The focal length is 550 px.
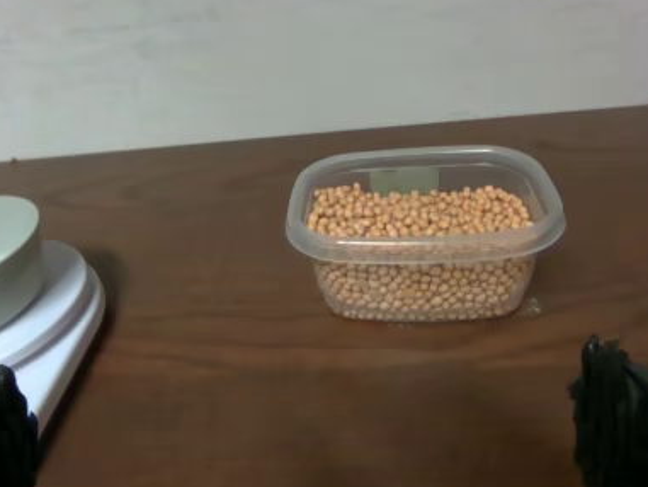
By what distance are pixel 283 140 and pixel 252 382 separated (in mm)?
346

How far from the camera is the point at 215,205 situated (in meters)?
0.502

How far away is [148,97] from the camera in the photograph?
1.959ft

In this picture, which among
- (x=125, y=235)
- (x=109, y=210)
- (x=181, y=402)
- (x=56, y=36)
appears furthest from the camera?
(x=56, y=36)

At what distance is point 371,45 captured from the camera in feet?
1.842

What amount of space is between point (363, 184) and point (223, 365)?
156 mm

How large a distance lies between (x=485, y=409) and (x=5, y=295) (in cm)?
27.5

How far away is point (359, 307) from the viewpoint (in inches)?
13.54

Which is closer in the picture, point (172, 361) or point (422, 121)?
point (172, 361)

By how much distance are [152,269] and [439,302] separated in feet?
0.738

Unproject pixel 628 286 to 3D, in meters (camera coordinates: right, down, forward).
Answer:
(0.192, 0.027, 0.363)

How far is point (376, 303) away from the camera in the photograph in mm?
338

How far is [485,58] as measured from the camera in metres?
0.567

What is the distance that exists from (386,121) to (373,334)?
32.3 centimetres

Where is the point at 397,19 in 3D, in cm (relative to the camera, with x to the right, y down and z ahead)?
(7.3, -22.4, 54.7)

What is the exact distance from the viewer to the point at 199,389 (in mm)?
323

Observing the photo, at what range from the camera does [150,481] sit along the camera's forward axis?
27.6cm

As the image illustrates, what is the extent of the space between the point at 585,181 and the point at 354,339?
0.868 ft

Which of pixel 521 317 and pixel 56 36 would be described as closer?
pixel 521 317

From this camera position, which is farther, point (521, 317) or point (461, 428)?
point (521, 317)

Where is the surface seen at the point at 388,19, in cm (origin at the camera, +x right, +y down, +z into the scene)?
(6.4, -22.4, 54.7)

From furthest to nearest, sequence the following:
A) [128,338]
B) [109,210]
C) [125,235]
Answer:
[109,210] → [125,235] → [128,338]

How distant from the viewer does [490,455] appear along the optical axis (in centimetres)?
27.3
